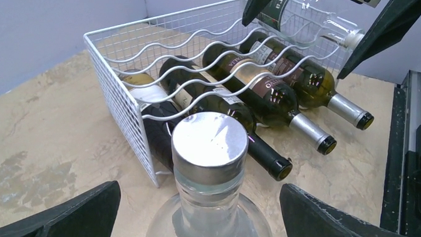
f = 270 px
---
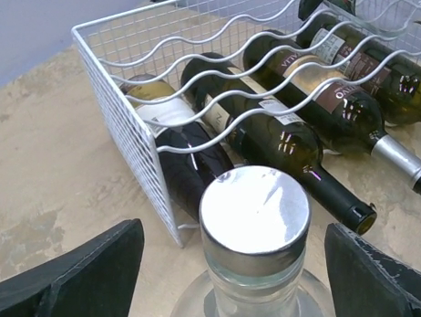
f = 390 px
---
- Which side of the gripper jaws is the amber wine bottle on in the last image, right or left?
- right
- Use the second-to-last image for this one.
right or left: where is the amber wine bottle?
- right
